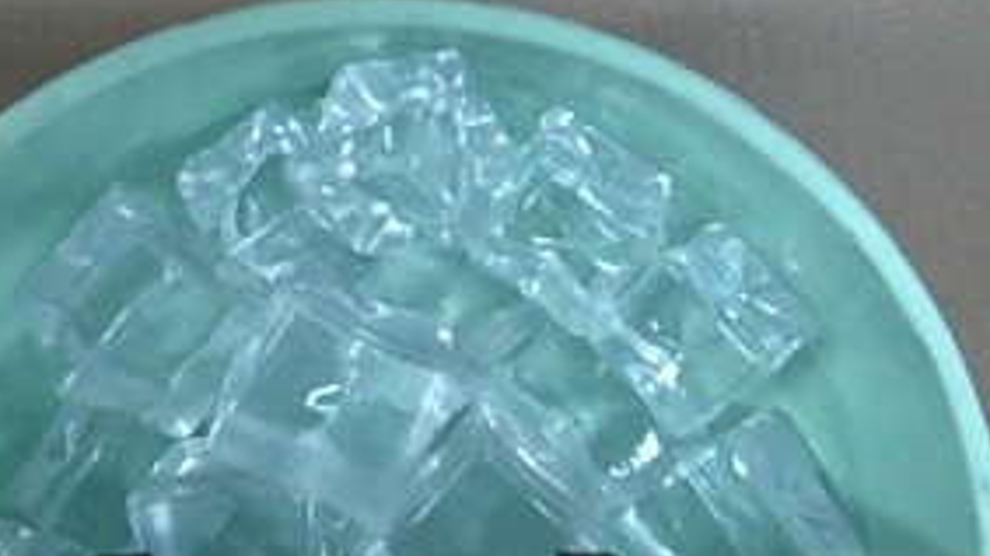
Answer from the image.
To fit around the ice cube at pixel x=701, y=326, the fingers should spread 2.2 centimeters.
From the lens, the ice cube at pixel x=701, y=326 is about 16.7 centimeters away.
